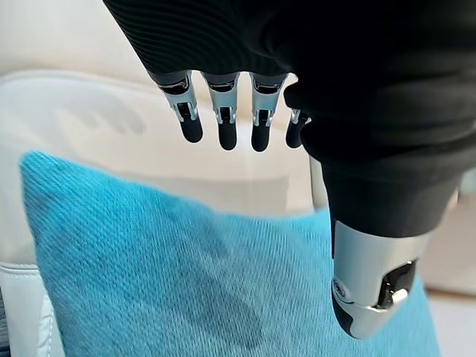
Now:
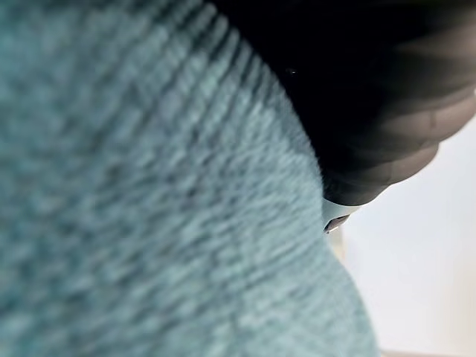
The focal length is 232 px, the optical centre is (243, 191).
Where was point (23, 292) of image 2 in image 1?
out of view
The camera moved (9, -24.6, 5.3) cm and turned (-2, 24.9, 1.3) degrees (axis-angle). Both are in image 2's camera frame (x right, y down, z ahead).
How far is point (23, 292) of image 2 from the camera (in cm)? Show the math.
In image 1: out of view, so can't triangulate
Depth: about 3.6 cm
